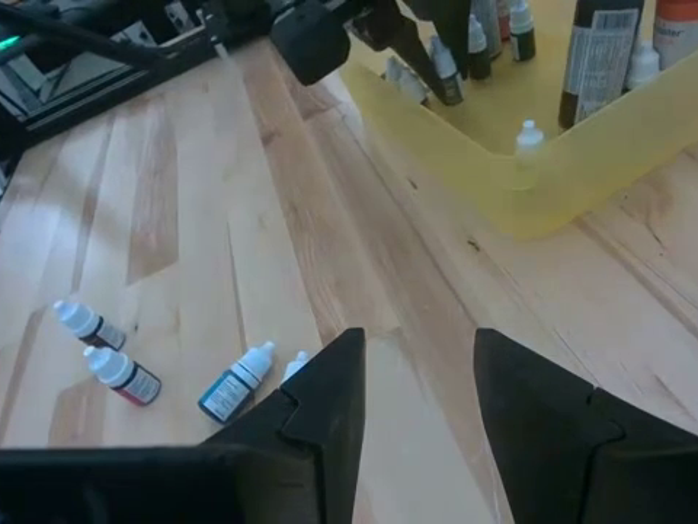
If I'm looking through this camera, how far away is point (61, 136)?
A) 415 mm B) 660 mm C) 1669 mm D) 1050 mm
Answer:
B
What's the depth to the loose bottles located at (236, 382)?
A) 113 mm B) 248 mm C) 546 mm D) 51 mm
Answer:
B
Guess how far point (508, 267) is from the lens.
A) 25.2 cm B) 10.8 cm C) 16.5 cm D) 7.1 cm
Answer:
A
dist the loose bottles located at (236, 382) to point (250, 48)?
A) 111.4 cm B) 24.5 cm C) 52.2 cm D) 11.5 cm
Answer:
C
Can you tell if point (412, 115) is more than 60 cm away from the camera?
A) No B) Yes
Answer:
A
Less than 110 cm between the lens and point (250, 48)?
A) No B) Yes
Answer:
B
